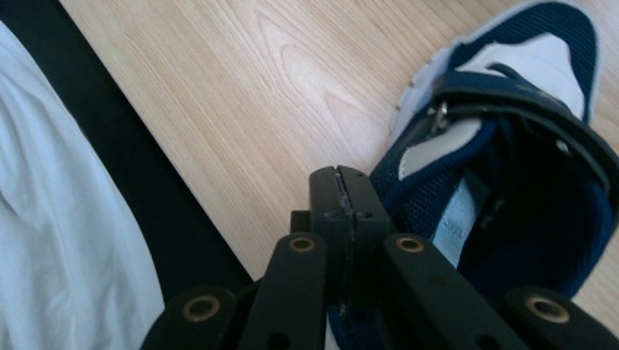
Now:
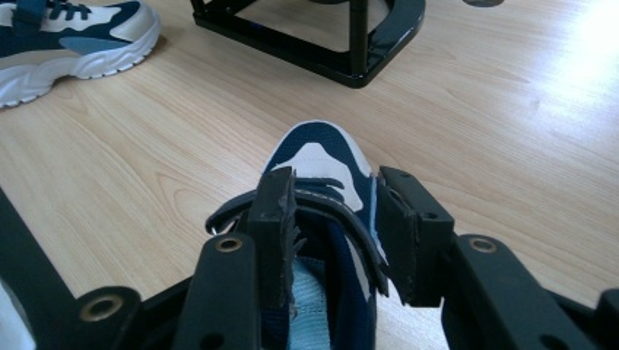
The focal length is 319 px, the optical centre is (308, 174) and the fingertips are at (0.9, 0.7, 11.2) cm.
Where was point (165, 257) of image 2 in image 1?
[271, 132]
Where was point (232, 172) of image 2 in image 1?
[359, 38]
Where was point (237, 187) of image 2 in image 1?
[364, 61]
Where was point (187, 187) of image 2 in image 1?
[298, 44]
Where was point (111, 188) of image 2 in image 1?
[196, 20]
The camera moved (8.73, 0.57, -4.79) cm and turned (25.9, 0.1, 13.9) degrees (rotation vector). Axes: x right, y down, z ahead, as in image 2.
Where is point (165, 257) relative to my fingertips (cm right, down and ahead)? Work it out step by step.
In image 1: (271, 132)
Lens distortion: small
Without the rotation = (271, 132) rotated by (-25.9, -0.1, -13.9) degrees = (277, 290)
Shift in x = 277 - 165 = 112 px
Pixels from centre = 277 - 308 = -31 px
Depth = (focal length * move right - pixels from centre * move ahead) / shift = (319 * 8.73 - (-31) * (-4.79)) / 112 = (2784.87 - 148.49) / 112 = 2636.38 / 112 = 23.5 cm
Right of the camera = (x - centre x) * depth / focal length = (165 - 308) * 23.5 / 319 = -10.5 cm
Down from the camera = (y - centre y) * depth / focal length = (257 - 174) * 23.5 / 319 = 6.1 cm
Offset = (right, down, depth) - fingertips = (-10.5, 6.1, 23.5) - (0.9, 0.7, 11.2) = (-11.4, 5.4, 12.3) cm
Between the fingers? no
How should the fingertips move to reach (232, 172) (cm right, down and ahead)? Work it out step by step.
In image 1: (359, 38)
Lens distortion: small
Without the rotation = (359, 38) rotated by (-25.9, -0.1, -13.9) degrees = (340, 181)
Shift in x = 340 - 232 = 108 px
Pixels from centre = 340 - 308 = 32 px
Depth = (focal length * move right - pixels from centre * move ahead) / shift = (319 * 8.73 - 32 * (-4.79)) / 108 = (2784.87 - (-153.28)) / 108 = 2938.15 / 108 = 27.2 cm
Right of the camera = (x - centre x) * depth / focal length = (232 - 308) * 27.2 / 319 = -6.5 cm
Down from the camera = (y - centre y) * depth / focal length = (172 - 174) * 27.2 / 319 = -0.2 cm
Offset = (right, down, depth) - fingertips = (-6.5, -0.2, 27.2) - (0.9, 0.7, 11.2) = (-7.4, -0.9, 16.0) cm
Between the fingers? no
